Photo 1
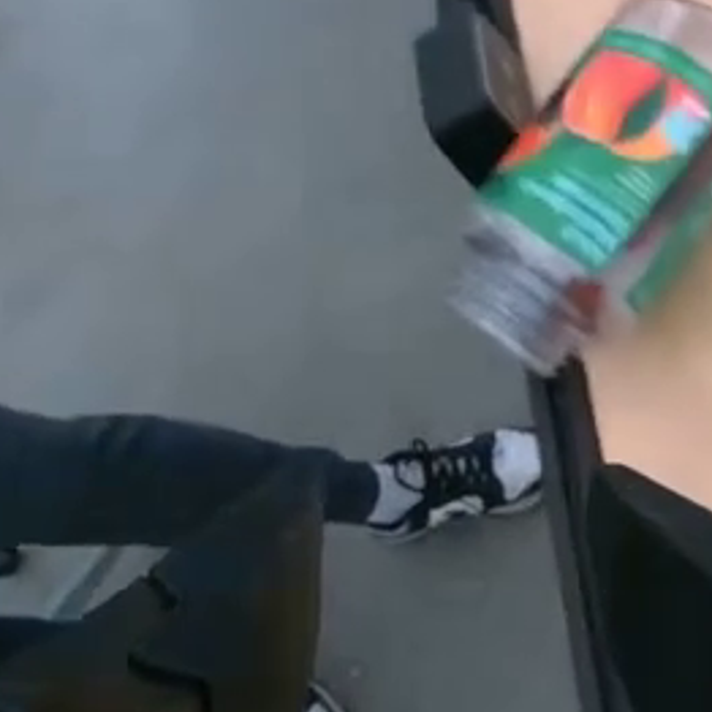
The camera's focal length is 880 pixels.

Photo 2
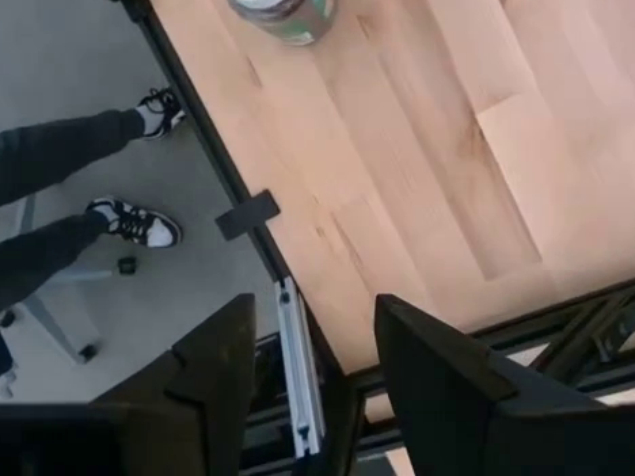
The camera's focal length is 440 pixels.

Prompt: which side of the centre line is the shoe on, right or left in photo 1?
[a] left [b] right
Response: b

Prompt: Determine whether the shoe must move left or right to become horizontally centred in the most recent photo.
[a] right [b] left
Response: a

